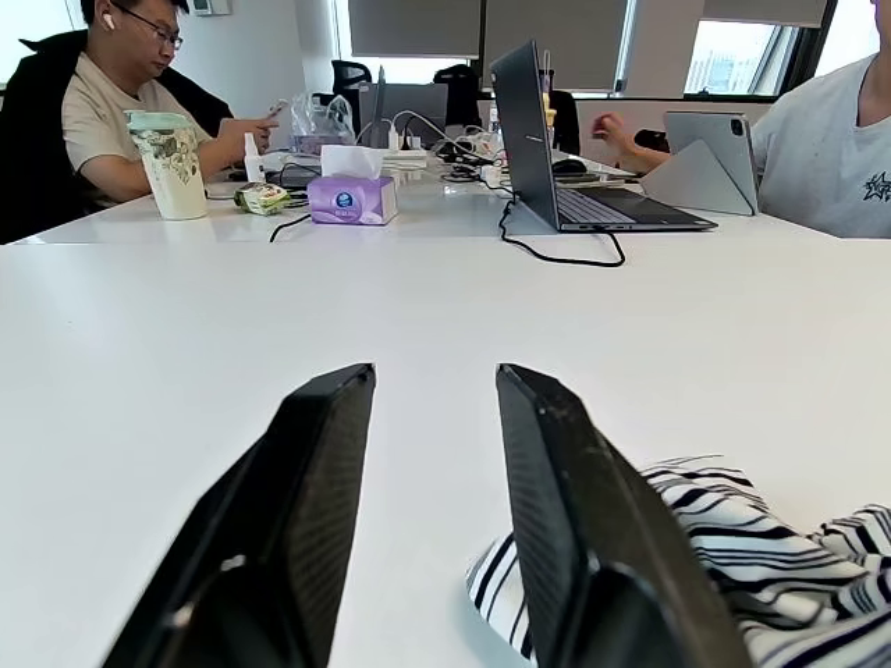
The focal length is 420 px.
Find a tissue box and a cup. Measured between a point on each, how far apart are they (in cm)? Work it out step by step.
Tissue box: at (355, 195), depth ≈ 65.5 cm
Cup: at (174, 164), depth ≈ 63.5 cm
Offset in the image plane ≈ 27.0 cm
Depth offset = 65.5 - 63.5 = 2.0 cm
Total distance = √(offset in the image plane² + depth offset²) = √(27.0² + 2.0²) = 27.1 cm
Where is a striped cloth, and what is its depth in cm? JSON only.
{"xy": [726, 555], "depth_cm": 13.0}
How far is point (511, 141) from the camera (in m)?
0.762
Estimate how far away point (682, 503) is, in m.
0.136
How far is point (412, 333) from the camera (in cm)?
35.6
